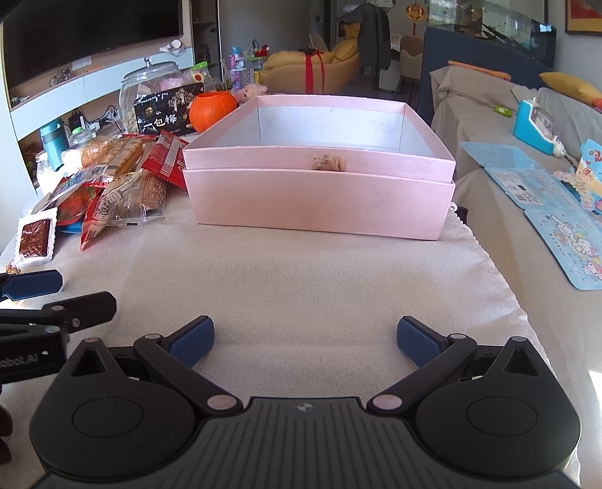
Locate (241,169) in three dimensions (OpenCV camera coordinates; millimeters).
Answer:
(-43, -58, 182)

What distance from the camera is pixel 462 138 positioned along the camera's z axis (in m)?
0.810

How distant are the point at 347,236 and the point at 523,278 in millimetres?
290

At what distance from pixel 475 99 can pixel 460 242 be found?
1591mm

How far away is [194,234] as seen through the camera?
210mm

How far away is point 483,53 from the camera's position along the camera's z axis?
45.55 inches

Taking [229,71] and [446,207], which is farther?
[229,71]

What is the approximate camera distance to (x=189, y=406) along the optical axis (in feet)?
0.168

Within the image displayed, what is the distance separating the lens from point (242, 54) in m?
2.851

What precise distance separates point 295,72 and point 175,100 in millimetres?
1172

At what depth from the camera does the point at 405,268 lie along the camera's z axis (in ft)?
0.587

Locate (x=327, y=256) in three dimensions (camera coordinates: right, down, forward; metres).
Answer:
(0.015, 0.002, 0.189)

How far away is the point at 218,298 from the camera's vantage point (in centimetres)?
16.4

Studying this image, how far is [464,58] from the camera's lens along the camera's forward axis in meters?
1.243

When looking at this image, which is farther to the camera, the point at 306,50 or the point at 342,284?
the point at 306,50

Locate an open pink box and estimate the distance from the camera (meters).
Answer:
(320, 196), 0.188 meters

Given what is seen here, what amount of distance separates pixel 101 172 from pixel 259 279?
220 millimetres

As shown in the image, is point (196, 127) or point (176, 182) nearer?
point (176, 182)
